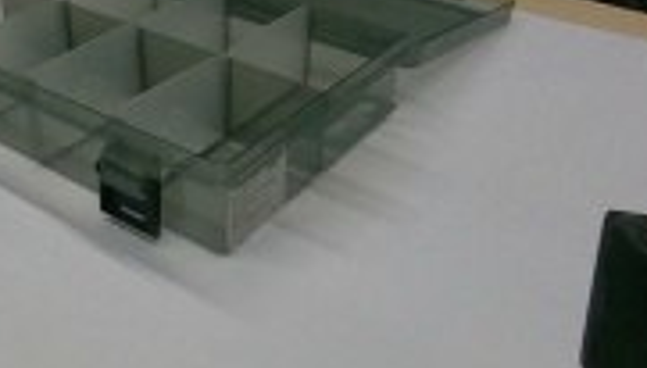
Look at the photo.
How far away from the viewer does point 119,91 sit? A rough figure will do. Tell me briefly.

Measured from the camera, point 119,91 is 34cm away.

What's the camera depth reading for point 302,337? A rough figure will do. Tell me briefly.

Point 302,337 lies at roughly 25cm from the camera.

What's the camera's distance to point 380,166? A rough figure will do. Tell me briefly.

The estimated depth of point 380,166 from the camera is 33cm.

Looking at this photo, what's the depth of point 219,41? A rough figure will do. Tell me briefly.

From the lens, point 219,41 is about 39cm away.

Which is further off, point 455,266 or point 548,166? Tell me briefly.

As for point 455,266 and point 548,166, the farther away is point 548,166.

Estimate how far point 548,166 lies from point 380,166 in the physical scene. A rough figure will do. Tell me briefly.

Going straight from point 380,166 to point 548,166 covers 7cm.

